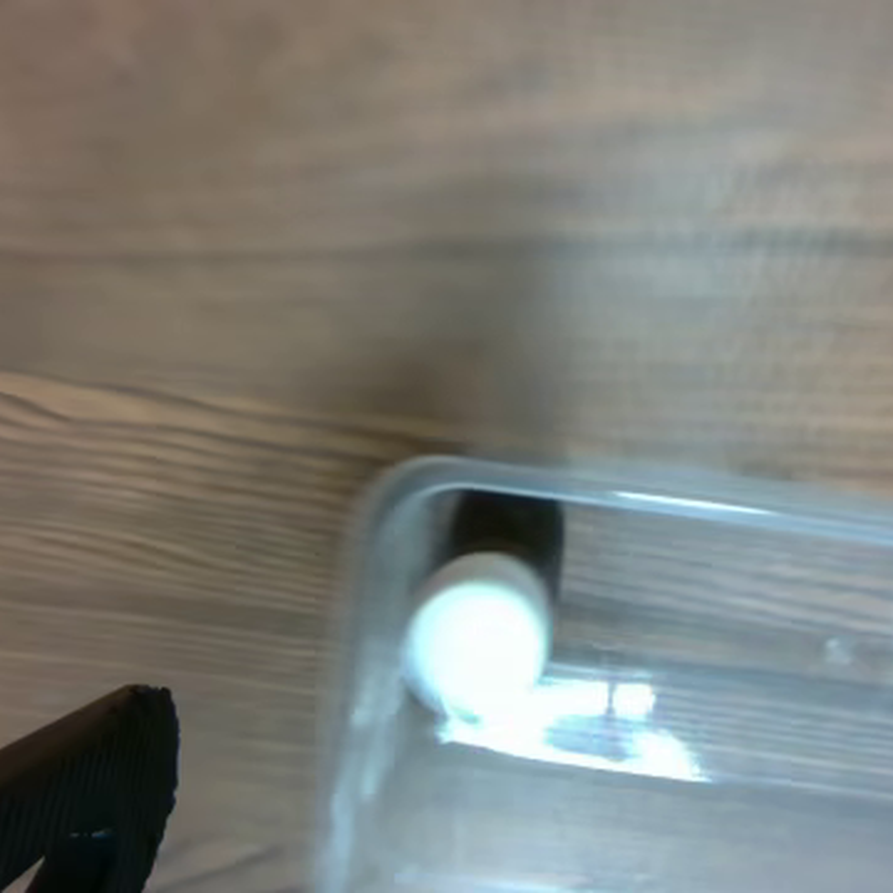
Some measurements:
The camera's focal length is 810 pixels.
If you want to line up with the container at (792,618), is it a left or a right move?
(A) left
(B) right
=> B
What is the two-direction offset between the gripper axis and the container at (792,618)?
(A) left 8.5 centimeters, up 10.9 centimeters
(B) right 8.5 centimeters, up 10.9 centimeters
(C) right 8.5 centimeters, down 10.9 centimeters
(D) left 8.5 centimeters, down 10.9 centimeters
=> C
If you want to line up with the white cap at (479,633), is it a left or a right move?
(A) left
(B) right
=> A
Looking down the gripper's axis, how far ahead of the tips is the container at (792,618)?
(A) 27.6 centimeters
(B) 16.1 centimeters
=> B
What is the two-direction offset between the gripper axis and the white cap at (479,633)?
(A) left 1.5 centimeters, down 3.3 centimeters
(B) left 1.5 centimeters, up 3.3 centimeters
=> A
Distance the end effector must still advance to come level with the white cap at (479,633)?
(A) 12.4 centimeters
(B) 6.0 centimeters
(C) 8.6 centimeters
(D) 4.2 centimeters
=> B
